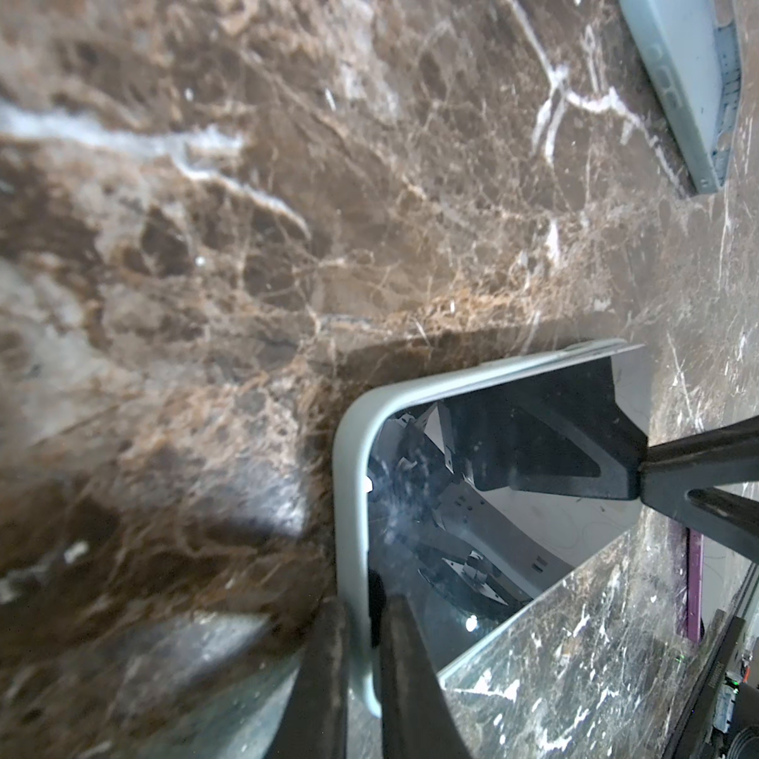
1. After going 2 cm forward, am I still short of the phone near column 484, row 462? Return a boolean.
True
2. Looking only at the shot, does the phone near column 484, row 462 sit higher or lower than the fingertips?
Higher
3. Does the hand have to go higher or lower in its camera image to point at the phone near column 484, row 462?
up
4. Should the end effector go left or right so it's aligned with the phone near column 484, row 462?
right
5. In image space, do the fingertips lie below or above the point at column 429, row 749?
Above
